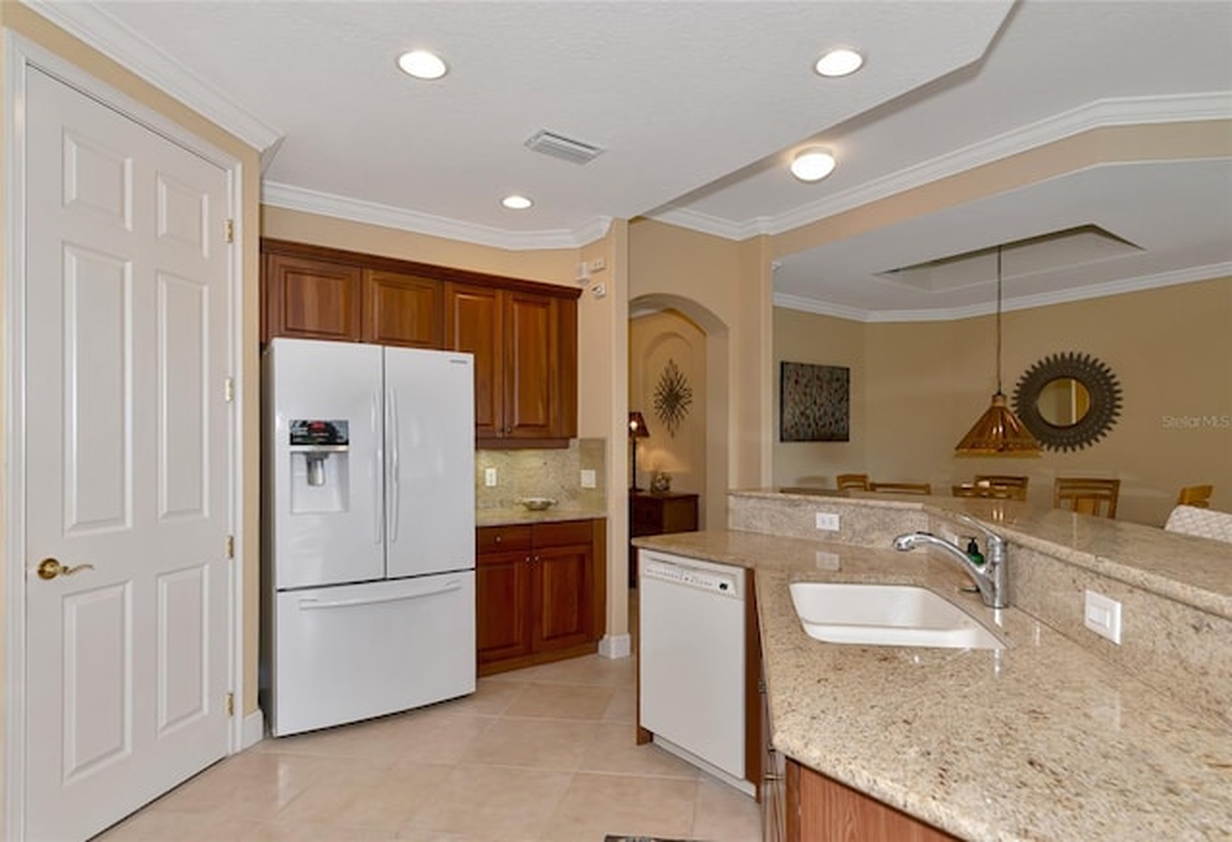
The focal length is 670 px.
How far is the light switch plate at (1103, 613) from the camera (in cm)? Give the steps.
Opposite edges: (1085, 590), (1119, 643)
True span ≈ 12.7 cm
Span in pixels = √((1119 - 1085)² + (643 - 590)²) = 63 px
Depth = focal length · true span / span in pixels = 670 · 12.7 / 63 = 135.1 cm
